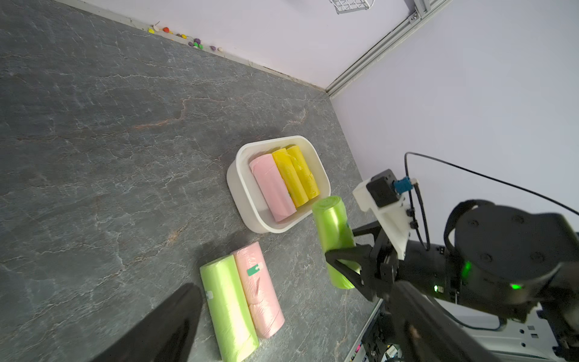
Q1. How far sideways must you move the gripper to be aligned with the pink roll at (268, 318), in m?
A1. left 0.035 m

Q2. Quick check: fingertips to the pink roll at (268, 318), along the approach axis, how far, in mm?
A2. 125 mm

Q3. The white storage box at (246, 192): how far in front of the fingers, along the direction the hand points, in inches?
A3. 9.5 in

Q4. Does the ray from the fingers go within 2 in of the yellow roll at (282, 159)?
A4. no

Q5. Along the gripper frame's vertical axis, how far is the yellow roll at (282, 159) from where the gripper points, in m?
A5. down 0.074 m

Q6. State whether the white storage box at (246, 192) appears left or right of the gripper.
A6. left

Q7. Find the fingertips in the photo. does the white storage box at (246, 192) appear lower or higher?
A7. higher

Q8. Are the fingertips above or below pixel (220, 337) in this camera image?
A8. above

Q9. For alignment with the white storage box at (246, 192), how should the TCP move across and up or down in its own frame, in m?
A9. left 0.078 m, down 0.092 m

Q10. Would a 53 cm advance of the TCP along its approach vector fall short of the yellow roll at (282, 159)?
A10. no

